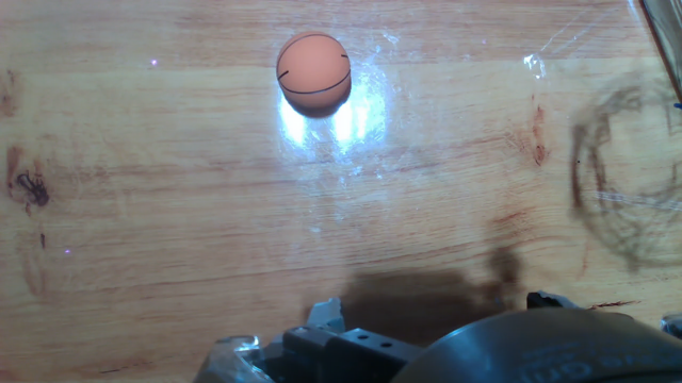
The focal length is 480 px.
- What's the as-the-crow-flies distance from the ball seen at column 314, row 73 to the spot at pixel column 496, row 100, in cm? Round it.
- About 16 centimeters.
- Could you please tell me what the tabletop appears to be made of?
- Wood, by the look of it.
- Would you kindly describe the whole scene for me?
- A small orange ball with black lines, like a miniature basketball, rests on a light wood-grain surface near the top of the view. Bright light reflects off the glossy surface just below it, and a faint ring-like shadow or mark lies to the right. Dark parts of what seems to be a gripper reach in along the bottom edge.
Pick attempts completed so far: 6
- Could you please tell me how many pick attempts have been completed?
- 6 pick attempts
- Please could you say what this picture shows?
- The picture shows a small orange basketball-style ball on a shiny wood-grain surface, with dark gripper parts at the bottom edge.
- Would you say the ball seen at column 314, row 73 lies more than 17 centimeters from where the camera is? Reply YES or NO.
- YES.
